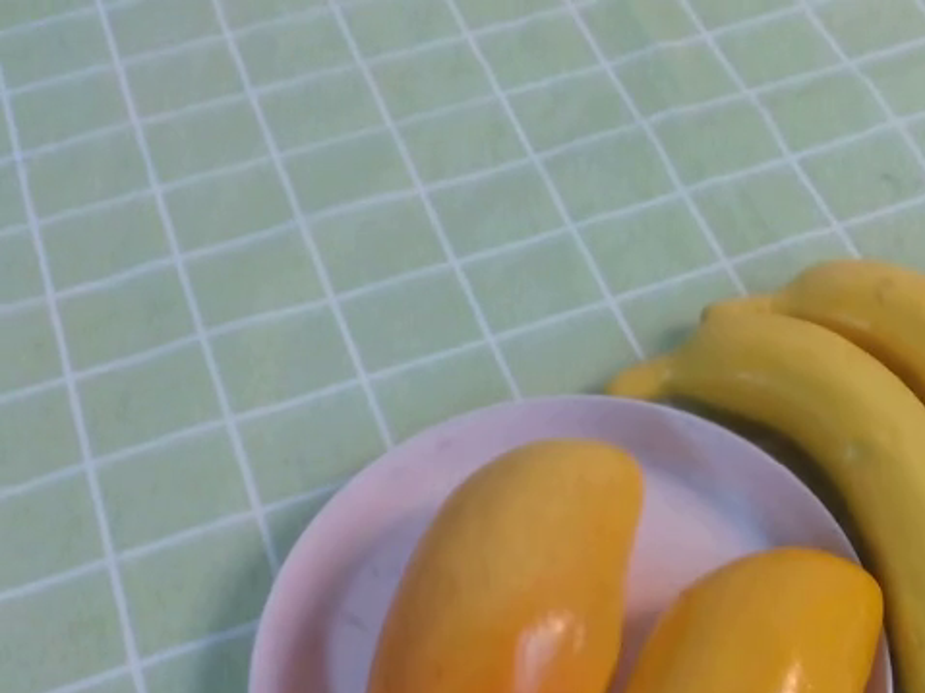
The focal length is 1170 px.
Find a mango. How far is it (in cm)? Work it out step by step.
Position in the image: (496, 653)
Opposite edges: (395, 595), (617, 658)
Size in the image = sqrt((617 - 395)^2 + (658 - 595)^2) = 231 px
Actual size ≈ 6.2 cm
Depth = focal length * actual size / size in the image = 1170 * 6.2 / 231 = 31.4 cm
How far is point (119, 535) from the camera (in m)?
0.383
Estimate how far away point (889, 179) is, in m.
0.455
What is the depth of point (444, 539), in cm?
31.8
